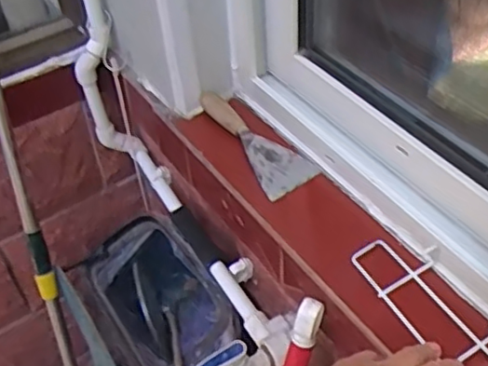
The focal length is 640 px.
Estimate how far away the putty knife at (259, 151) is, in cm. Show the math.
Edge pixels: (201, 94), (316, 177)
Physical size across the line of sight ≈ 17.1 cm
Size in pixels = √((316 − 201)² + (177 − 94)²) = 142 px
Distance from the camera = focal length × physical size / size in pixels = 640 × 17.1 / 142 = 77.1 cm
